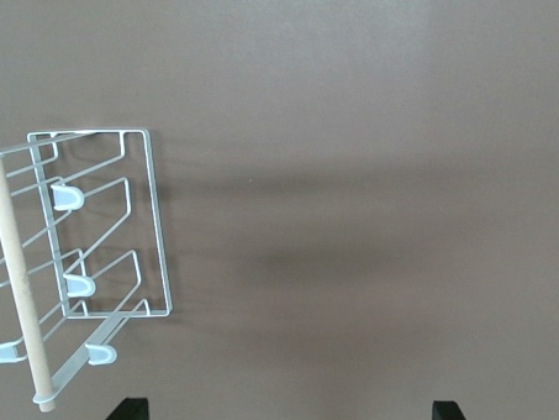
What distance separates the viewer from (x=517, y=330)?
59.6cm

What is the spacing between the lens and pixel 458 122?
1.749 ft

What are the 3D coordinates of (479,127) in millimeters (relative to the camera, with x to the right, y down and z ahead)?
(229, -94, 532)

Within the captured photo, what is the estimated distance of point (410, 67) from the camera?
52.2 cm

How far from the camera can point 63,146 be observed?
1.909 feet

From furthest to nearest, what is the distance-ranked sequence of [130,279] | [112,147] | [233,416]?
1. [233,416]
2. [130,279]
3. [112,147]

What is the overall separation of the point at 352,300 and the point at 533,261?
23.3 cm

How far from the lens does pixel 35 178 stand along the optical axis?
590mm

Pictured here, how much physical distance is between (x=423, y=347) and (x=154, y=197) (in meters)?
0.394

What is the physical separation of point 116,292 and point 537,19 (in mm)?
593

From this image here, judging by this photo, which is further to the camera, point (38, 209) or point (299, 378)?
point (299, 378)

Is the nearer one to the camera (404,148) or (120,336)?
(404,148)

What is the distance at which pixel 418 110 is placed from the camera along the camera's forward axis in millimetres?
534

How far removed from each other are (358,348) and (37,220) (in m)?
0.434

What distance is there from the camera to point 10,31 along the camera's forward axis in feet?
1.817

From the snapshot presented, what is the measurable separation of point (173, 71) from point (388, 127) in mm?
249

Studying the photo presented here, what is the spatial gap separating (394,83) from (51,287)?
493 millimetres

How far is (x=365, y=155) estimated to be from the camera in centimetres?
55.4

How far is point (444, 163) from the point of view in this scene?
1.796ft

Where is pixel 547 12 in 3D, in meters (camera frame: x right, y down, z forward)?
(0.287, -0.212, 0.493)

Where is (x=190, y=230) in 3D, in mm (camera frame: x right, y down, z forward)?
(-108, 25, 599)

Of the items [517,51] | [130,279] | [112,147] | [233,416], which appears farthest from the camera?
[233,416]
